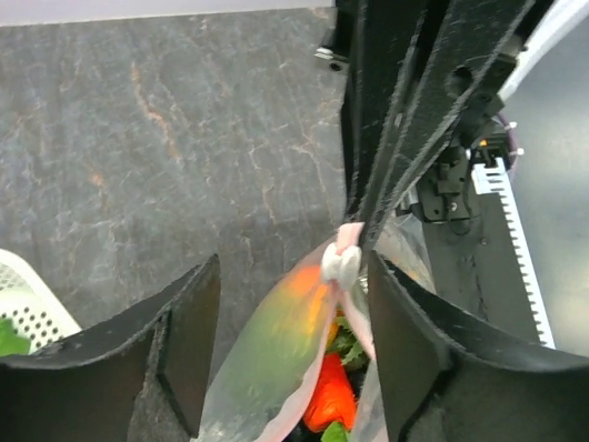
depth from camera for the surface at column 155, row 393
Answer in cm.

approx. 8.4cm

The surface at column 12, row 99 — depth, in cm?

approx. 59.2cm

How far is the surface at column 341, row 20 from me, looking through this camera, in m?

approx. 0.177m

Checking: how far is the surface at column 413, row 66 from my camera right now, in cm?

approx. 13.9cm

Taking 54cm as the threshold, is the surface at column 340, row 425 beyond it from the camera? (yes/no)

no

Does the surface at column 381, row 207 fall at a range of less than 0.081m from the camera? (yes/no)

no

